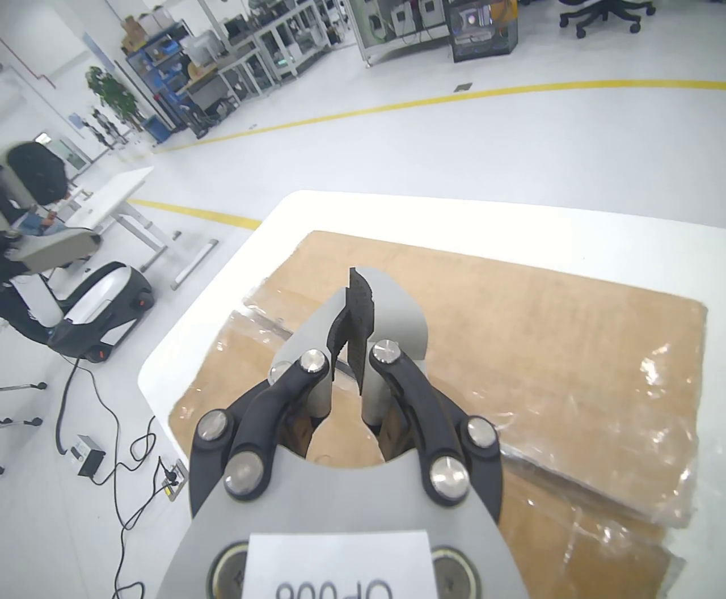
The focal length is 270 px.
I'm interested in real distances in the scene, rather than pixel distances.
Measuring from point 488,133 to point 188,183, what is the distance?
123.81 inches

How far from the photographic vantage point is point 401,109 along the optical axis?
2.099 meters

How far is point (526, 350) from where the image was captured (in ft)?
0.497

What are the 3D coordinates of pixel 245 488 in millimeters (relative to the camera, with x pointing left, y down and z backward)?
(21, 40, -53)

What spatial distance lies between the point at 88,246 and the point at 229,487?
228 mm

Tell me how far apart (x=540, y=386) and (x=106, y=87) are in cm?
664.3

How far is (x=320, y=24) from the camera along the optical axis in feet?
12.593

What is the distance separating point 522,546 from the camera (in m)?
0.108

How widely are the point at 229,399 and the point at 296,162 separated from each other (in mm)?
2396

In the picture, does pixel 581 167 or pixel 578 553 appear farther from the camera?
pixel 581 167

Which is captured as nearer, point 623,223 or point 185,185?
point 623,223

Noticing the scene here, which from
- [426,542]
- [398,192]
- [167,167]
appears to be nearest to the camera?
[426,542]

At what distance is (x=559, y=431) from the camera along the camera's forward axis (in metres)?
0.125

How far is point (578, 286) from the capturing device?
0.524 ft

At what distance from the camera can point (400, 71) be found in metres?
2.576

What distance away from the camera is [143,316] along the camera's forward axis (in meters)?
1.835

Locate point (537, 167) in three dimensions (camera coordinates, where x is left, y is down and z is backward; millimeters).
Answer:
(-888, -582, -1240)

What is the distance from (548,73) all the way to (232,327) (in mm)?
2461

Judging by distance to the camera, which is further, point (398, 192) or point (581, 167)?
point (398, 192)

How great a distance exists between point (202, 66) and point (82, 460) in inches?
201.18

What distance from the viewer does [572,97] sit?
1428 mm

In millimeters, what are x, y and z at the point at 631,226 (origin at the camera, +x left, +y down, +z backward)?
(-360, -80, -320)

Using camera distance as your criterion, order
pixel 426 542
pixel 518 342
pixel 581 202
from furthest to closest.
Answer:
pixel 581 202 → pixel 518 342 → pixel 426 542
